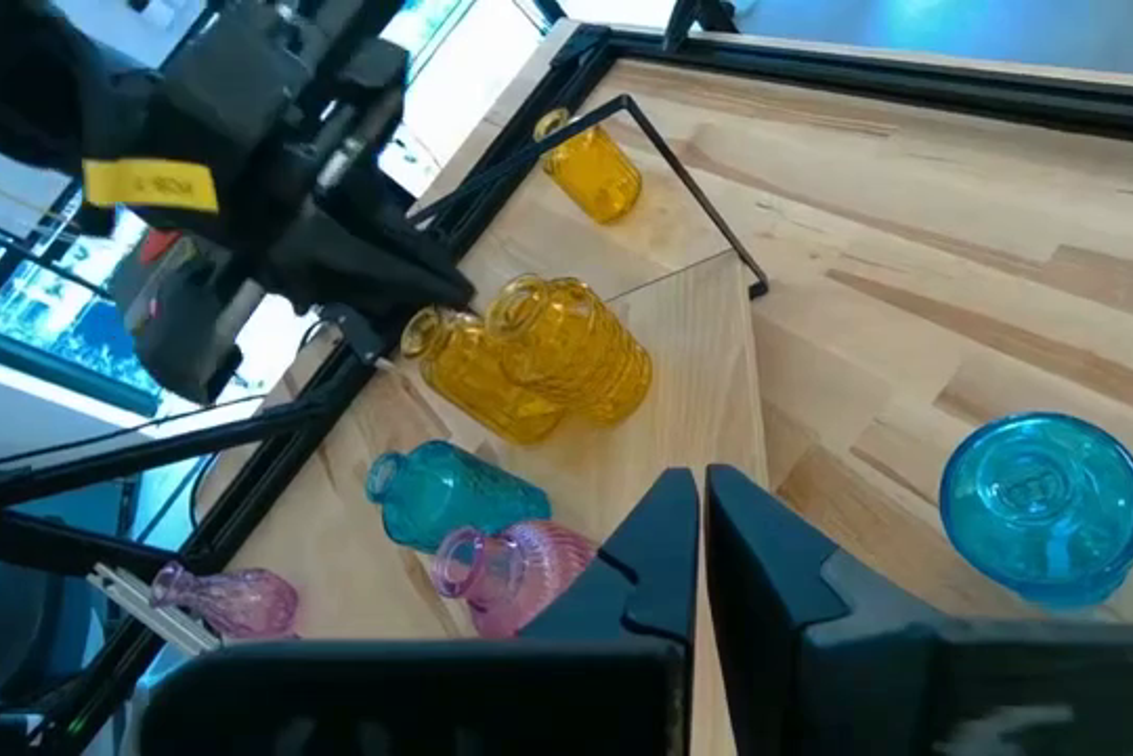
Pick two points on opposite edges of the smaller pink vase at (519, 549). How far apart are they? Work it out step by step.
Physical size ≈ 4.8 cm
Edge pixels: (468, 601), (548, 521)
Apparent size = √((548 - 468)² + (601 - 521)²) = 113 px
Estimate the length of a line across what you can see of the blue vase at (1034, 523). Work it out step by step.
Physical size ≈ 6.9 cm
Edge pixels: (999, 582), (1093, 426)
Apparent size = √((1093 - 999)² + (582 - 426)²) = 182 px
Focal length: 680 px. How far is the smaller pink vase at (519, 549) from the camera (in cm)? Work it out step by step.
Depth = focal length × physical size / apparent size = 680 × 4.8 / 113 = 28.9 cm
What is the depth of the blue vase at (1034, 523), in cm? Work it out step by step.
Depth = focal length × physical size / apparent size = 680 × 6.9 / 182 = 25.8 cm
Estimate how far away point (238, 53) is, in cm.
24.9
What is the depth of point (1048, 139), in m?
0.406
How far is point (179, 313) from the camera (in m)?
0.254
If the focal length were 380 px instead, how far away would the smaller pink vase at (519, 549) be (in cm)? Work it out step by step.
Depth = focal length × physical size / apparent size = 380 × 4.8 / 113 = 16.1 cm
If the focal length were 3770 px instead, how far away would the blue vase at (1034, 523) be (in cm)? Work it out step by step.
Depth = focal length × physical size / apparent size = 3770 × 6.9 / 182 = 142.9 cm
